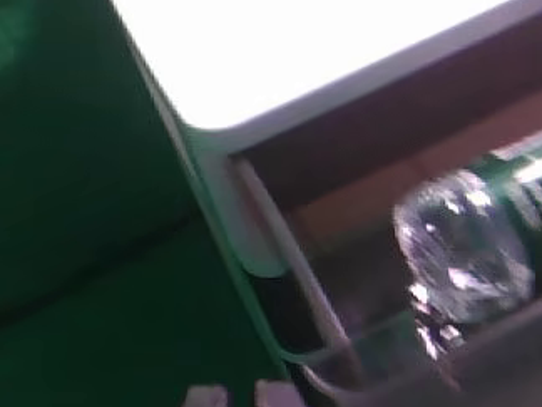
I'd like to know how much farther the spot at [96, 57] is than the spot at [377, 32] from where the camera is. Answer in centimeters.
20.7 cm
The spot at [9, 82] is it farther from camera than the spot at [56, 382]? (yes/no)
no
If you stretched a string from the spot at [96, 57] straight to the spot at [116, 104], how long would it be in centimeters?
4.6 cm
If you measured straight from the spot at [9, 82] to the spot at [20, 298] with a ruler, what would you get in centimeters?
20.4 cm
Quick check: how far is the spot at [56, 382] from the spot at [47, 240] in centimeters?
11.3 cm
